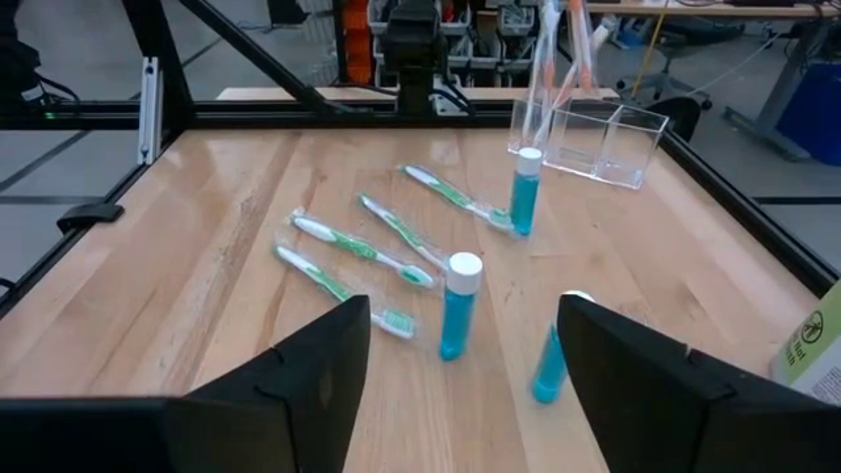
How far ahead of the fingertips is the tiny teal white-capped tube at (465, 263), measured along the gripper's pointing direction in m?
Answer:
0.163 m
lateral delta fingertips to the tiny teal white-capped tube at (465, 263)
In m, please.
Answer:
0.017 m to the right
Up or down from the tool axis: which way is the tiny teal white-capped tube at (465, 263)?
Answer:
down
